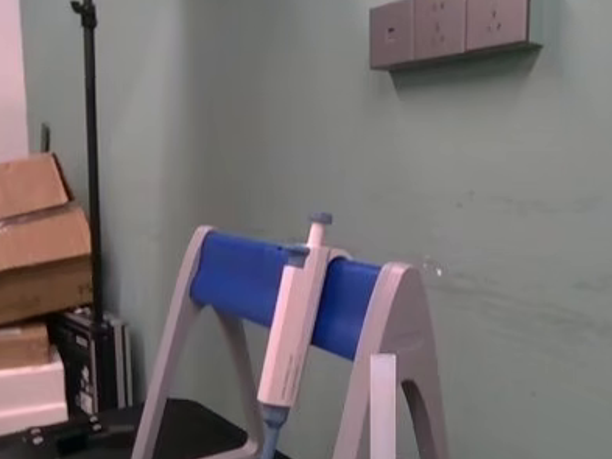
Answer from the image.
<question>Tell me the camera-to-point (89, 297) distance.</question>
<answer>Around 184 centimeters.</answer>
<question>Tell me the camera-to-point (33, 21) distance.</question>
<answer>Around 226 centimeters.</answer>
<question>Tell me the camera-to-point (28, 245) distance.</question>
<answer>Around 171 centimeters.</answer>
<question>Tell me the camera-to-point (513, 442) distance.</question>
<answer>Around 76 centimeters.</answer>
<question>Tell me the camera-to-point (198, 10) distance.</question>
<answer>Around 134 centimeters.</answer>
